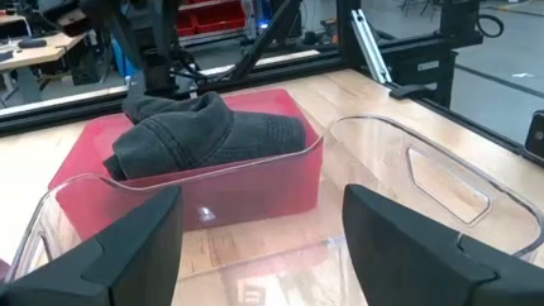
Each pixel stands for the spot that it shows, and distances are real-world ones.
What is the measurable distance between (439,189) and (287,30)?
0.462 m

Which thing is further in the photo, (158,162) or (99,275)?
(158,162)

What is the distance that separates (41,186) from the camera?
1.683ft

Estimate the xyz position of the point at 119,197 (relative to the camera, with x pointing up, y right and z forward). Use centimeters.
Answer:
(-4.1, -13.8, 36.0)

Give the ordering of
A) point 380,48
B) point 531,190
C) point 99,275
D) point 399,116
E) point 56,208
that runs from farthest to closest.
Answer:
point 380,48
point 399,116
point 531,190
point 56,208
point 99,275

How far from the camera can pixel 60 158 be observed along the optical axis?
585 millimetres

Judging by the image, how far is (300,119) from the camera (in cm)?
45.3

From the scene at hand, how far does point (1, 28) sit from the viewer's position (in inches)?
120.62

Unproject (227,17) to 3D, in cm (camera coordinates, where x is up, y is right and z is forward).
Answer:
(123.0, -41.1, 363.0)

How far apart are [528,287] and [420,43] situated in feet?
2.586

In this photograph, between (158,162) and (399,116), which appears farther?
(399,116)

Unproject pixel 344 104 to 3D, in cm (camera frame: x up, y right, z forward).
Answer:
(7.8, 11.3, 66.4)

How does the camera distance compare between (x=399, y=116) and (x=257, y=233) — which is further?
(x=399, y=116)

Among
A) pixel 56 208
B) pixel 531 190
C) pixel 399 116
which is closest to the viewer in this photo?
pixel 56 208

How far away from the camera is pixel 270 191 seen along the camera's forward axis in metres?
0.390

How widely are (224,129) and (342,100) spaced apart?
326mm

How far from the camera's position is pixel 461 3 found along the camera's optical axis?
2.456 feet

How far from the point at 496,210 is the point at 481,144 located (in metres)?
0.133

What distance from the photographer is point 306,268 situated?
0.351m

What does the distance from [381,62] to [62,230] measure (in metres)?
0.587

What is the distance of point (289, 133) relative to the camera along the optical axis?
0.434 m

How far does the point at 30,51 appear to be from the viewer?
5.994 ft

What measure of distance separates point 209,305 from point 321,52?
65.3 centimetres
